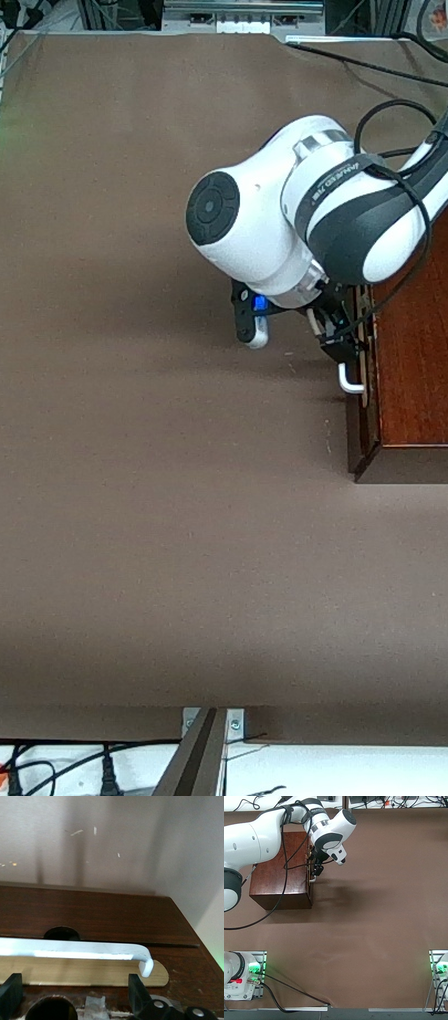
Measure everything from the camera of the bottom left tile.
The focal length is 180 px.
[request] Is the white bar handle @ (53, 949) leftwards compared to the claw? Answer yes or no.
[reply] Yes.
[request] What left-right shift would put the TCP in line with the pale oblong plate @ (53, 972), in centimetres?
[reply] 2.0 to the left
